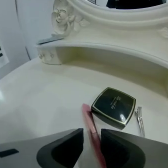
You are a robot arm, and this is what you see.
the black compact at 113,107 aperture needed (cm)	6.7
the black compact at 113,107 camera range (cm)	12.2
distance camera to the pink stick at 91,131 (cm)	11.2
